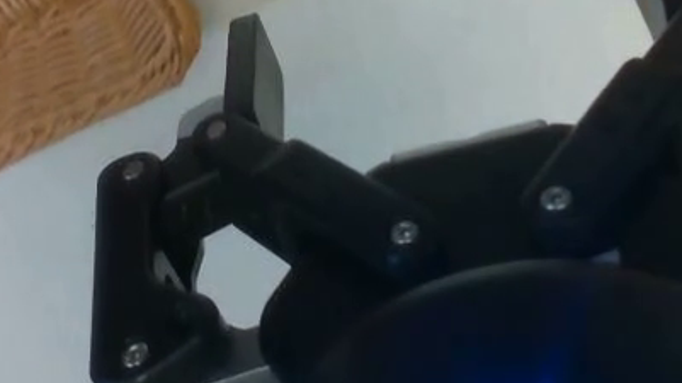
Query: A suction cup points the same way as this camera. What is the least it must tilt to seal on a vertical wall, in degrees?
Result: 47
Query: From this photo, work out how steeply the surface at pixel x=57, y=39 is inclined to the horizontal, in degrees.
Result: 64
